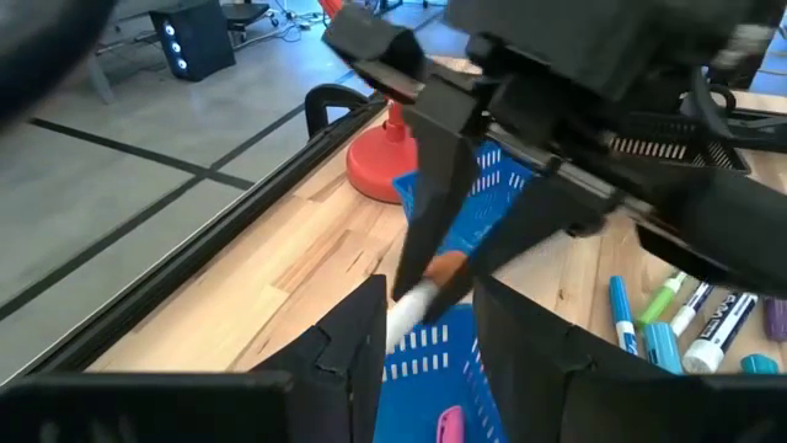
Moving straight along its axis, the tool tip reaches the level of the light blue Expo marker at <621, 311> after 16.0 cm.
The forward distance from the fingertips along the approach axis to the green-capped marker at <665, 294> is 17.7 cm.
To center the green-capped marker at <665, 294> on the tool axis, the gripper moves 20.1 cm right and 10.2 cm down.
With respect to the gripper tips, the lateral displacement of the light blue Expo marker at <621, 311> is 15.8 cm right.
